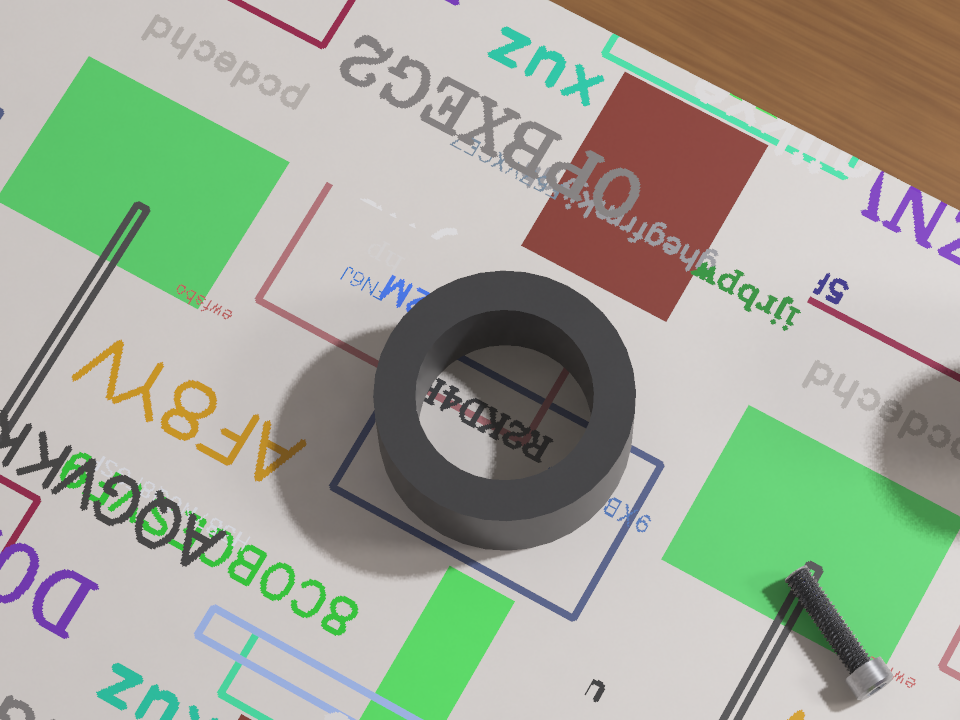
Find the distance between the bolt at [840, 637] and the camera.
A: 0.48 m B: 0.84 m C: 0.28 m D: 1.44 m
=> D
Tell me how far into the scene the spot at pixel [277, 438] sits, measured from the camera.
A: 2.95 m B: 1.49 m C: 0.75 m
=> B
At what distance from the camera does the spot at pixel [702, 153] appear?
A: 3.95 m B: 6.35 m C: 1.53 m D: 2.46 m
=> C
The spot at pixel [563, 462] — depth?
A: 0.95 m B: 2.17 m C: 1.43 m
=> C
